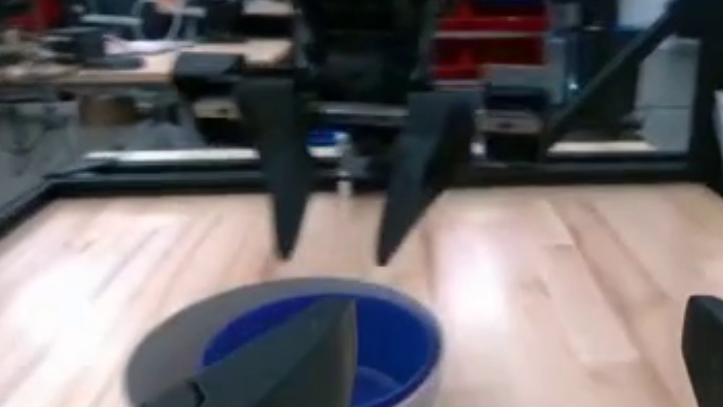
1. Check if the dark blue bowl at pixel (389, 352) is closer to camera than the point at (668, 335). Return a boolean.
True
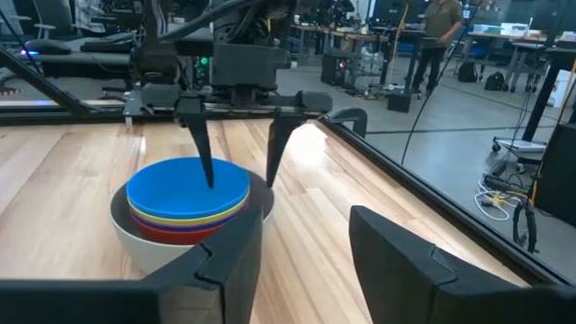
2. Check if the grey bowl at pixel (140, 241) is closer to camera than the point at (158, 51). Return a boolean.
True
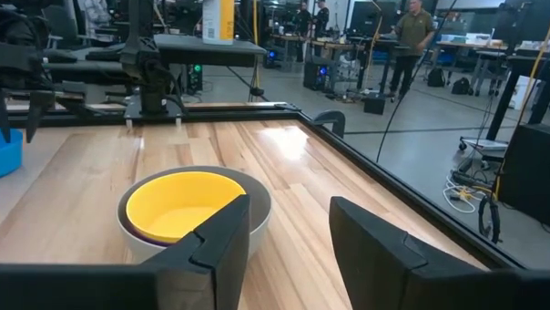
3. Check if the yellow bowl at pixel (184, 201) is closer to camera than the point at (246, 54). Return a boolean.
True
